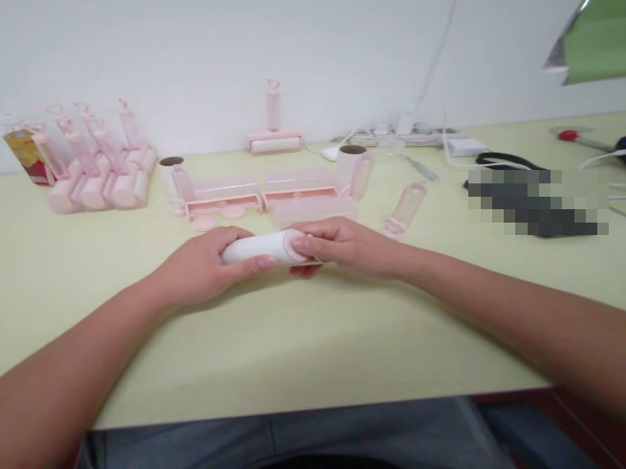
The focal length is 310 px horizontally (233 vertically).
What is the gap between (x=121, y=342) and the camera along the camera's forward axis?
0.830 ft

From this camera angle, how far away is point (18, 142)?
0.438 meters

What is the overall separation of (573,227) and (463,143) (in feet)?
0.949

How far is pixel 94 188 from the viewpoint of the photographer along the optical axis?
44.3cm

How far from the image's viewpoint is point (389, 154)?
0.655 metres

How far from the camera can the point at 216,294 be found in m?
0.295

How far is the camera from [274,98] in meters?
0.576

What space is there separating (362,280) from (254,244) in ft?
0.451

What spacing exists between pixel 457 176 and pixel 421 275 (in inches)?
14.48

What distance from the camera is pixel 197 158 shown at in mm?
629

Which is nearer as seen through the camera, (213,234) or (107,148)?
(213,234)

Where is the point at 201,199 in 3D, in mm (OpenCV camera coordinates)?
(-179, -73, 481)

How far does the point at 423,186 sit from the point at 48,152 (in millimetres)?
557

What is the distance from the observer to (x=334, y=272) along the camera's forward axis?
402 millimetres

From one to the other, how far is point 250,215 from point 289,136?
12.04 inches

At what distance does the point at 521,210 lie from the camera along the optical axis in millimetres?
526

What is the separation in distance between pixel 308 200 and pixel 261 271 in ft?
0.819

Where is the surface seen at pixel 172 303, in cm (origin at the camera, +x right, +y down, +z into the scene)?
(-13.0, 8.7, 28.2)

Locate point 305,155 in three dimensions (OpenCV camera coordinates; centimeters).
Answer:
(-1.4, -21.6, 64.6)
